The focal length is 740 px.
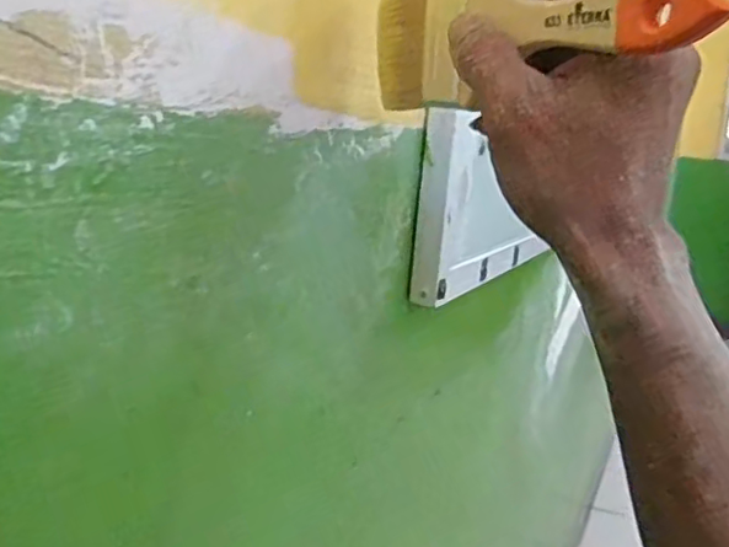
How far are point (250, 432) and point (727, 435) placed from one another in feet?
0.72

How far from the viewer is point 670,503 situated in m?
0.31

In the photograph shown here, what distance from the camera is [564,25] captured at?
27.8 cm

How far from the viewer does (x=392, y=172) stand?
1.621 ft

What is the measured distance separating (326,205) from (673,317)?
0.635 feet

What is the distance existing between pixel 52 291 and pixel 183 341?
0.258ft

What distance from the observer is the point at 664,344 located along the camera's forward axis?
0.29 m

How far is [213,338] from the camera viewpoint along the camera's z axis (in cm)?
33.3

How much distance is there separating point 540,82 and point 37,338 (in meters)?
0.20

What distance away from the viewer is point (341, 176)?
42.0 centimetres

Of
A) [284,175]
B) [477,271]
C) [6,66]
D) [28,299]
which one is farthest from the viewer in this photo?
[477,271]

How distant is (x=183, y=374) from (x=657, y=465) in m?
0.20

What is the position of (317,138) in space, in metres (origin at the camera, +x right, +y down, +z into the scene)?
(-0.025, -0.073, 0.390)

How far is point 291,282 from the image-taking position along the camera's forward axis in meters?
0.39

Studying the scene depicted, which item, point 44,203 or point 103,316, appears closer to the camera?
point 44,203

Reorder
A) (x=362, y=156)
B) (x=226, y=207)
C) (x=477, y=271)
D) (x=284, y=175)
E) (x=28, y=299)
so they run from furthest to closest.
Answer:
(x=477, y=271) > (x=362, y=156) > (x=284, y=175) > (x=226, y=207) > (x=28, y=299)

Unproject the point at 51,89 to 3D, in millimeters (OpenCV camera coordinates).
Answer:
(-99, -58, 230)

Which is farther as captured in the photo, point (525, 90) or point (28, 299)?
point (525, 90)

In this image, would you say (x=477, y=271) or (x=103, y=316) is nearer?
(x=103, y=316)

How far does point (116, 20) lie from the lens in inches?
9.76

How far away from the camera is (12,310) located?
0.23 meters

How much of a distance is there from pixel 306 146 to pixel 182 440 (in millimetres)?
158

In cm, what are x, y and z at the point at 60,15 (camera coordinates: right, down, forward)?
(-9.5, -8.1, 22.8)
